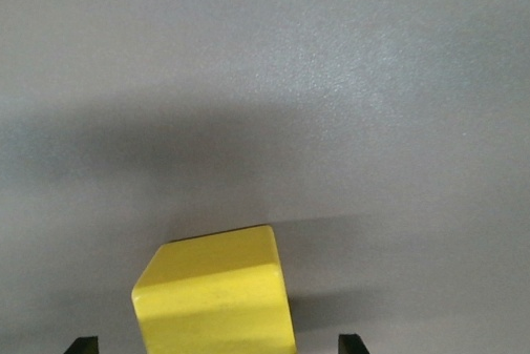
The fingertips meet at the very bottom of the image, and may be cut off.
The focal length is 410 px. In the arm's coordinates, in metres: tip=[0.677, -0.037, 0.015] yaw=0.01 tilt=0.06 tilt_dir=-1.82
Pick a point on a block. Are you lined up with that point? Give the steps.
Block: pixel (221, 323)
Where the gripper would land: (219, 342)
Offset right in the picture ≈ 0.003 m
Offset up in the picture ≈ 0.021 m
Picture right, in the arm's axes = (cos(yaw), sin(yaw)) = (cos(0.01), sin(0.01)) = (1.000, 0.010)
Picture up, in the arm's axes = (-sin(yaw), cos(yaw)) = (-0.010, 1.000)
Move = offset right · picture right + offset up · picture up = 0.003 · (1.000, 0.010) + 0.021 · (-0.010, 1.000) = (0.003, 0.021) m
New position = tip + move = (0.677, -0.037) + (0.003, 0.021) = (0.680, -0.016) m
Length of the move = √(0.003² + 0.021²) = 0.021 m
Lined up (within 0.02 m)? 0.021 ≥ 0.02, so no
